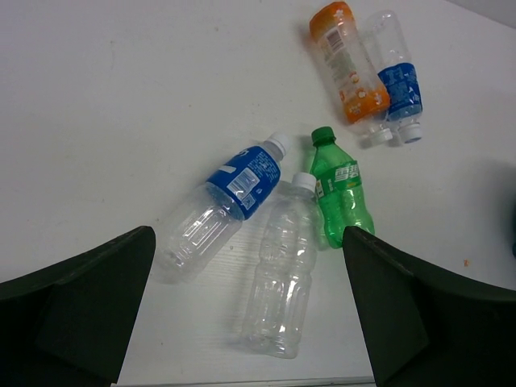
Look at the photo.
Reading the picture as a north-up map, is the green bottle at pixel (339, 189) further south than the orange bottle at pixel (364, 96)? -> Yes.
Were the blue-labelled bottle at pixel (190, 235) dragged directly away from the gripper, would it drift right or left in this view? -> Left.
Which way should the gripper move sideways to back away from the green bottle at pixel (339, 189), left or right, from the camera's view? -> Left.
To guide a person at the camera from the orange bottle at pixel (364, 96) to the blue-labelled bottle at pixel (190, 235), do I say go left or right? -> Left.
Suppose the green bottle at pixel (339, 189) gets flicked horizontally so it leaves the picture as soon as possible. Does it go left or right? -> Right.
